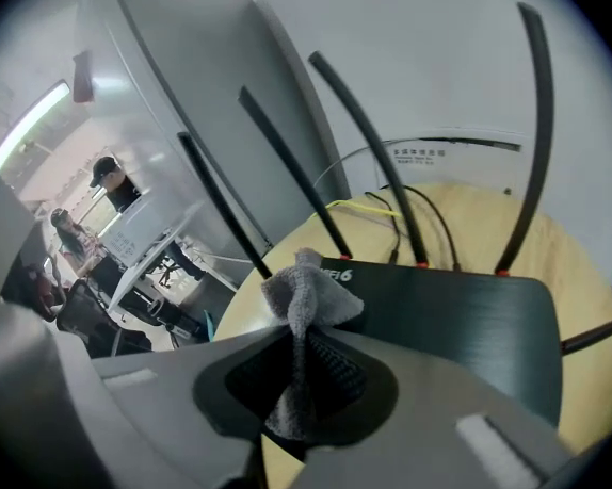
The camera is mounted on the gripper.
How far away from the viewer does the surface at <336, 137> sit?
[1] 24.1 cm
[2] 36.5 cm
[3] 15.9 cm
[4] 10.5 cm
[2]
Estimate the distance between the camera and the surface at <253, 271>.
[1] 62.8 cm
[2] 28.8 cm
[2]
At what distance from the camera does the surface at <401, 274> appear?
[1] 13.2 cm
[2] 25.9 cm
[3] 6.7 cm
[1]
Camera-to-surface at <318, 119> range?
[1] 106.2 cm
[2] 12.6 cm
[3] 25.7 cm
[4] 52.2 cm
[4]
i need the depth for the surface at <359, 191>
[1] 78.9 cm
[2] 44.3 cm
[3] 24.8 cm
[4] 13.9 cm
[2]
